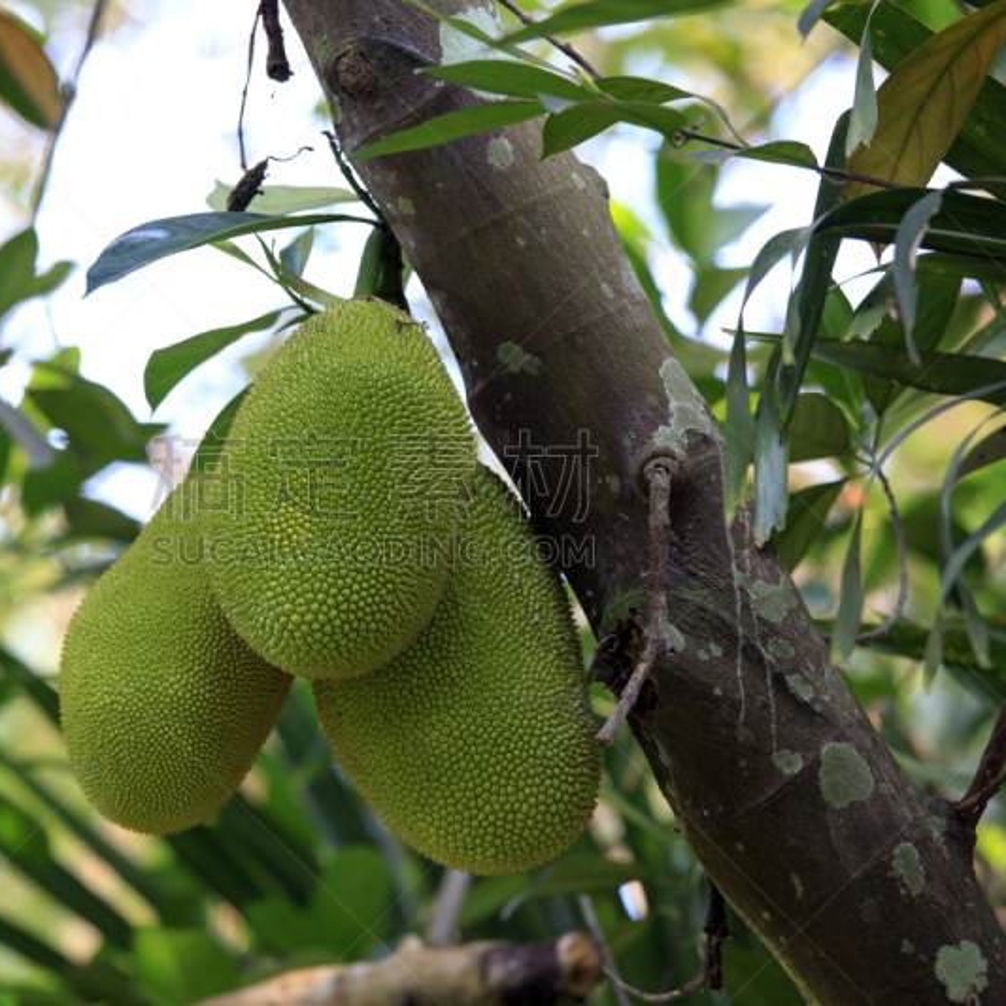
I'm about to grab the green jackfruit at pixel 476,712. How wide is it? Answer in a sentence.
Answer:
I'd put it at 9.5 inches.
How long is it, the green leaf at pixel 810,285? Tell me briefly.
Answer:
Around 9.0 inches, longest side.
Which of these two is further from the camera: the green jackfruit at pixel 476,712, the small twig at pixel 657,595? Answer in a sentence.
Answer:
The green jackfruit is further away.
Tell me how long the small twig at pixel 657,595 is, end to end. Tell me briefly.
Answer:
Looks like 8.4 inches.
